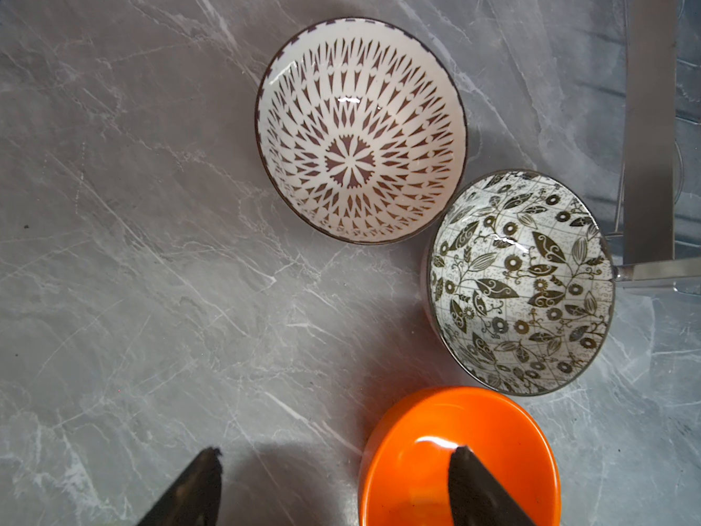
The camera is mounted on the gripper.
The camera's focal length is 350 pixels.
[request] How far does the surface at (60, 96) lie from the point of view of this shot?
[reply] 205 mm.
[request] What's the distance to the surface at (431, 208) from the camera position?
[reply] 194 mm.
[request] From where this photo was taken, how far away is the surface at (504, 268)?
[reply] 248 mm.
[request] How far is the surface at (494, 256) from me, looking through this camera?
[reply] 247 mm.
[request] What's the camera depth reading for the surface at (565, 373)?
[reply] 202 mm.
